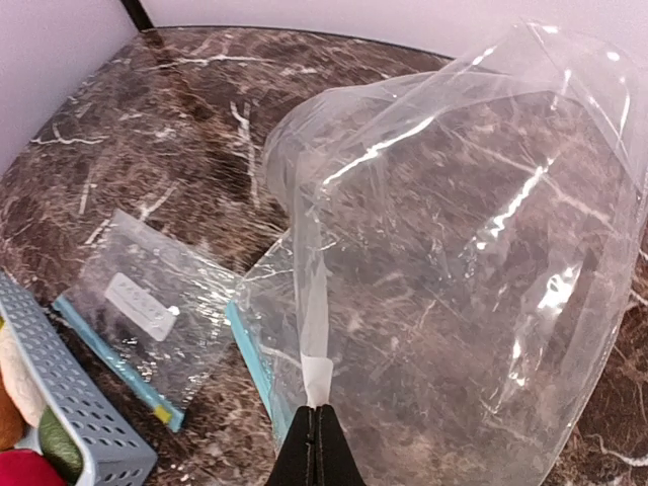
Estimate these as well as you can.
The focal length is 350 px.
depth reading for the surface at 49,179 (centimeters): 41.7
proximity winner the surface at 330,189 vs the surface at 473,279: surface at 473,279
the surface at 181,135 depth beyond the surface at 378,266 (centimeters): 12.7
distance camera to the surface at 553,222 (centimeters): 23.5
